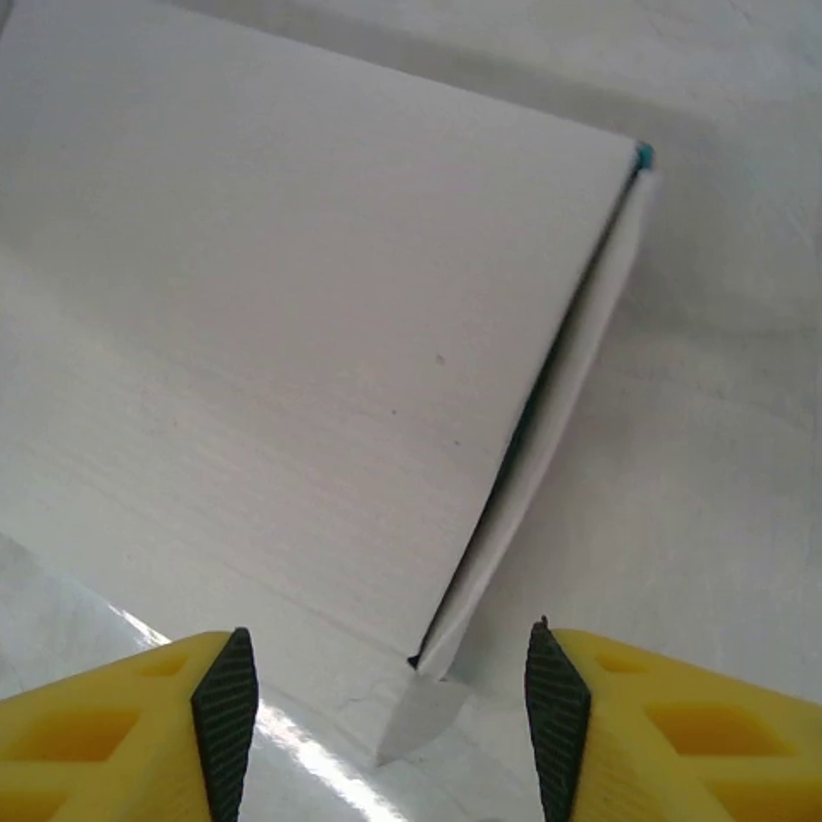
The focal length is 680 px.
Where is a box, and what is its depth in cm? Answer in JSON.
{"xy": [266, 324], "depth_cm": 17.2}
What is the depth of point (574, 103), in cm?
18.6
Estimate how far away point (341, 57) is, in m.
0.177
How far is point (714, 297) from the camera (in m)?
0.173
